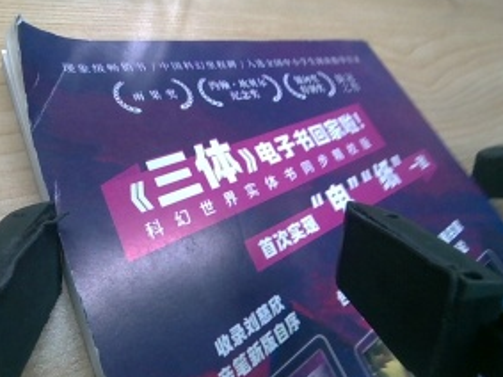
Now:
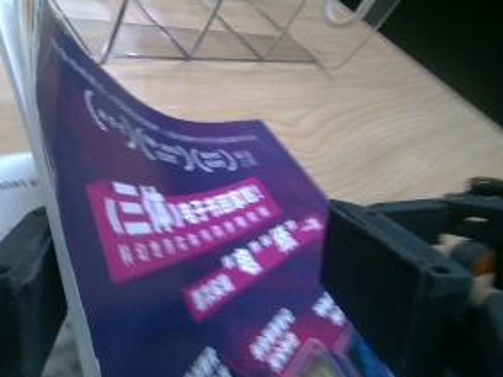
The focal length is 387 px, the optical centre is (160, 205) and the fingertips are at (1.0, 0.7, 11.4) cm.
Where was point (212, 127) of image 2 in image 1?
[311, 46]
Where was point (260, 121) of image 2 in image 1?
[365, 43]
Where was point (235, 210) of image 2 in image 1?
[331, 142]
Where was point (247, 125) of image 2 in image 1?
[351, 46]
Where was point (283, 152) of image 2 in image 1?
[390, 79]
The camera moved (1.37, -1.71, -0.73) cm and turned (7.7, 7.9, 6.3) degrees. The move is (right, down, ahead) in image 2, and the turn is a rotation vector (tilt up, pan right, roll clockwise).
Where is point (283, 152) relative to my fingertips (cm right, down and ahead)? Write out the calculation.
In image 1: (390, 79)
Lens distortion: small
Corrected for the turn = (390, 79) rotated by (-7.7, -7.9, -6.3) degrees = (306, 121)
Parallax in y = 121 - 152 = -31 px
Pixels from centre = 121 - 205 = -84 px
Depth = (focal length * move down - pixels from centre * move ahead) / parallax = (387 * (-1.71) - (-84) * (-0.73)) / (-31) = (-661.77 - 61.32) / (-31) = -723.09 / (-31) = 23.3 cm
Right of the camera = (x - centre x) * depth / focal length = (283 - 160) * 23.3 / 387 = 7.4 cm
Down from the camera = (y - centre y) * depth / focal length = (152 - 205) * 23.3 / 387 = -3.2 cm
From the fingertips = (right, down, depth) - fingertips = (7.4, -3.2, 23.3) - (1.0, 0.7, 11.4) = (6.4, -3.9, 11.9) cm
Would the fingertips close on that exact spot? no
